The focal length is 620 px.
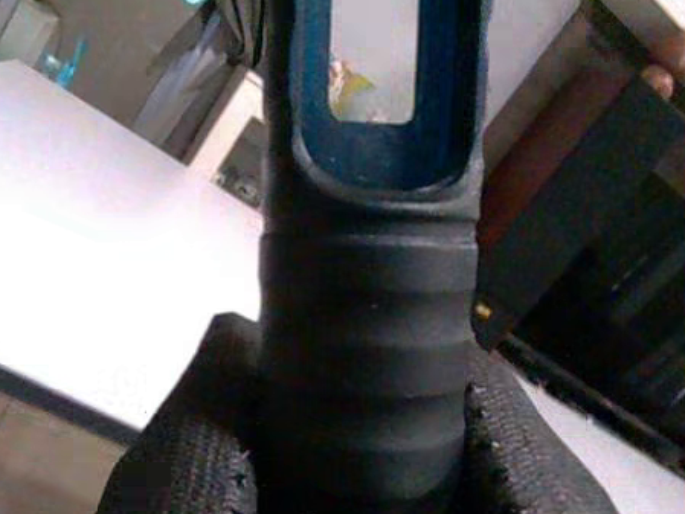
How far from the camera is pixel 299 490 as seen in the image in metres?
0.061

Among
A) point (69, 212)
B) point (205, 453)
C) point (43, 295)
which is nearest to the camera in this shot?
point (205, 453)

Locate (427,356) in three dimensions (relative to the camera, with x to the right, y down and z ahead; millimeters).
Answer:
(8, 10, 61)

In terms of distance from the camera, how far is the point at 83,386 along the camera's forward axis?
337 mm

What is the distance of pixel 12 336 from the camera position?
332 millimetres

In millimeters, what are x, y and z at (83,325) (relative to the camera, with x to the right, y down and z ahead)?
(-167, 44, 385)

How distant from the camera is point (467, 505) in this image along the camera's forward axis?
64mm

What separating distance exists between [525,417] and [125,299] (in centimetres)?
42.3

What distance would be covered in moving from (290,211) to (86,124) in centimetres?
78.8

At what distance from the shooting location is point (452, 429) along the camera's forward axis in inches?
2.49

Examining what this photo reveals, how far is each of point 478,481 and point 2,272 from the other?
0.390 metres

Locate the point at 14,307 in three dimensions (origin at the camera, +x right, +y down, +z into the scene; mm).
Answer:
(-197, 30, 355)

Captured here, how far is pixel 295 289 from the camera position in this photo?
61 mm

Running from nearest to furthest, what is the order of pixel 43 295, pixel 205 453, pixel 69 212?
pixel 205 453
pixel 43 295
pixel 69 212

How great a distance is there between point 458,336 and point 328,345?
0.53 inches

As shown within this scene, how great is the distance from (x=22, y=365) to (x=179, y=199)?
0.457 metres

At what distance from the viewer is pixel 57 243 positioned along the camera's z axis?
0.455 meters

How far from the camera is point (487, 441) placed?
2.57 inches

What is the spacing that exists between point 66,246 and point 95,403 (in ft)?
0.578

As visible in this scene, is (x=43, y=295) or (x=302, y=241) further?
(x=43, y=295)

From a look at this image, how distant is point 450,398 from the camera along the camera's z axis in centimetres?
6.3

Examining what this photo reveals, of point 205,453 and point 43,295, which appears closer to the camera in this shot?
point 205,453
